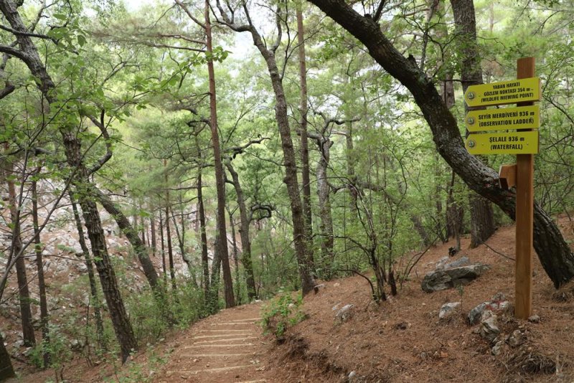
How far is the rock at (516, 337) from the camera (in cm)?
285.0
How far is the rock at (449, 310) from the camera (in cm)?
375.8
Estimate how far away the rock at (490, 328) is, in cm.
310.7
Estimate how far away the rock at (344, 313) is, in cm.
510.5
